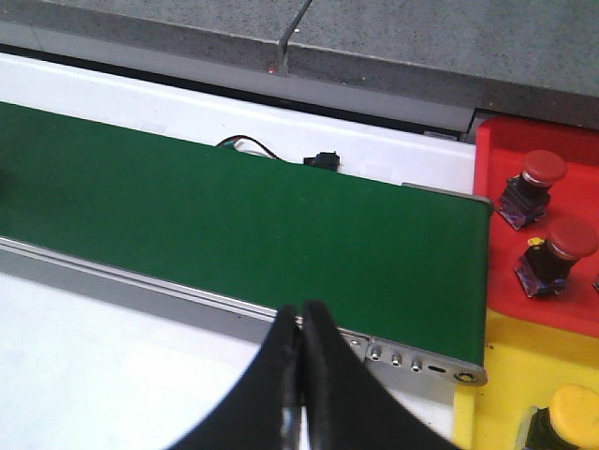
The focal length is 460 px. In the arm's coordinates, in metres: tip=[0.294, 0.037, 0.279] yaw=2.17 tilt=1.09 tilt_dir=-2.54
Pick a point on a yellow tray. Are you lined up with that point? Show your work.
Yellow tray: at (505, 367)
Going straight down, the gripper lands: below the image
Offset right in the image ≈ 0.158 m
Offset up in the image ≈ 0.104 m
Image right, in the arm's axes = (cos(yaw), sin(yaw)) = (cos(2.17), sin(2.17)) = (-0.564, 0.826)
Image up, in the arm's axes = (-sin(yaw), cos(yaw)) = (-0.826, -0.564)
Move = offset right × image right + offset up × image up = 0.158 × (-0.564, 0.826) + 0.104 × (-0.826, -0.564) = (-0.175, 0.072) m
New position = tip + move = (0.294, 0.037) + (-0.175, 0.072) = (0.119, 0.109) m
Length of the move = √((-0.175)² + 0.072²) = 0.189 m
Lined up (within 0.02 m)? 0.189 ≥ 0.02, so no
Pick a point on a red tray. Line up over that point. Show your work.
Red tray: at (496, 187)
Going straight down, the gripper lands: below the image
Offset right in the image ≈ 0.206 m
Offset up in the image ≈ 0.299 m
Image right, in the arm's axes = (cos(yaw), sin(yaw)) = (cos(2.17), sin(2.17)) = (-0.564, 0.826)
Image up, in the arm's axes = (-sin(yaw), cos(yaw)) = (-0.826, -0.564)
Move = offset right × image right + offset up × image up = 0.206 × (-0.564, 0.826) + 0.299 × (-0.826, -0.564) = (-0.363, 0.002) m
New position = tip + move = (0.294, 0.037) + (-0.363, 0.002) = (-0.069, 0.039) m
Length of the move = √((-0.363)² + 0.002²) = 0.363 m
Lined up before the move (within 0.02 m)? 0.363 ≥ 0.02, so no
